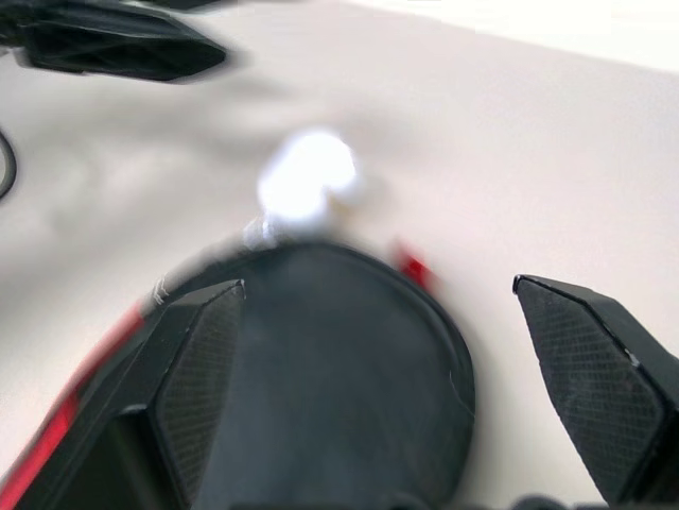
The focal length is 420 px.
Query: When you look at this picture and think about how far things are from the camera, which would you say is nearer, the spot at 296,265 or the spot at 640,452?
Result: spot at 640,452
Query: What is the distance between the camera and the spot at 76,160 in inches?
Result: 13.8
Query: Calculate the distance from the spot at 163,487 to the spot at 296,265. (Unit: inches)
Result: 6.9
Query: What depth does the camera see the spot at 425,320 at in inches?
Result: 8.0
